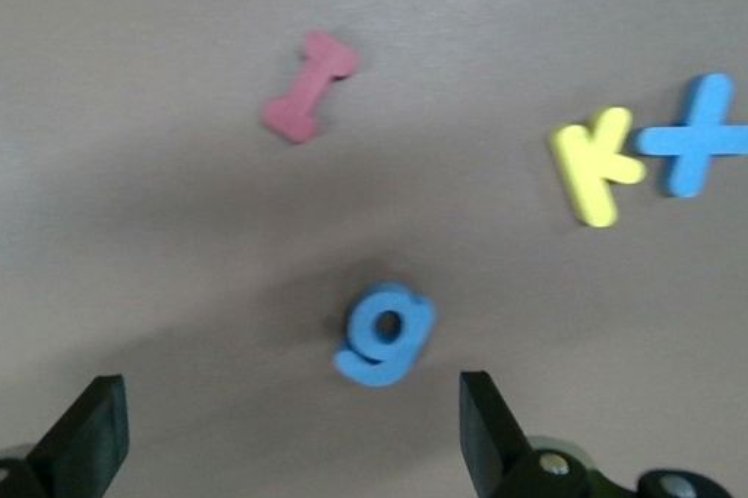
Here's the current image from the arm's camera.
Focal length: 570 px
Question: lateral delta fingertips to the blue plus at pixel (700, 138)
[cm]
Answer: 12.1 to the right

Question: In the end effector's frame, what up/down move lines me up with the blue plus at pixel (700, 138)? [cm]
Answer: 7.0 up

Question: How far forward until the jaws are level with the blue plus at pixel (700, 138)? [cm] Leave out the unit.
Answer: 1.1

